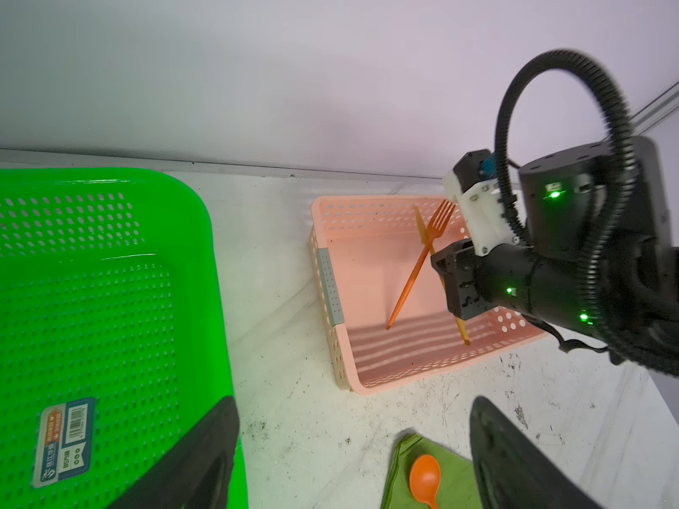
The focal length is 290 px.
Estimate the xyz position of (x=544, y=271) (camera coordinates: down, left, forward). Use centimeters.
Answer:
(1.2, -15.7, 20.8)

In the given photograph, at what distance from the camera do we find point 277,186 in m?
0.43

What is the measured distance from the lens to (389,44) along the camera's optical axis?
33.2cm

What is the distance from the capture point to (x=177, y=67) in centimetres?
31.5

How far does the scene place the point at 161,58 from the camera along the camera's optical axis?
30.6cm

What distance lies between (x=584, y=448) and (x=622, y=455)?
7.8 cm

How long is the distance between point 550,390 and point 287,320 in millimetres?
413

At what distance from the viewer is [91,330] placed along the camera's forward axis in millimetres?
294

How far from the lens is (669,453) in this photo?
0.44m

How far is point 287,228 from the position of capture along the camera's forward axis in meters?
0.41

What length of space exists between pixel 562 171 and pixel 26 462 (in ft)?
1.45

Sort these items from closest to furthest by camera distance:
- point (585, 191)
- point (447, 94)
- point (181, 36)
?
point (585, 191) < point (181, 36) < point (447, 94)

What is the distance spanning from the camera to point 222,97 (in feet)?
1.16

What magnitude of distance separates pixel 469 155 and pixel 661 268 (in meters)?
0.16

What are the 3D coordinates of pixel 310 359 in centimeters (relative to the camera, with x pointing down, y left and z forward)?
(11.6, 3.3, 34.4)

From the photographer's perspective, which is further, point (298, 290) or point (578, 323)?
point (298, 290)

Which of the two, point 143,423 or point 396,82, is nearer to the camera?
point 143,423
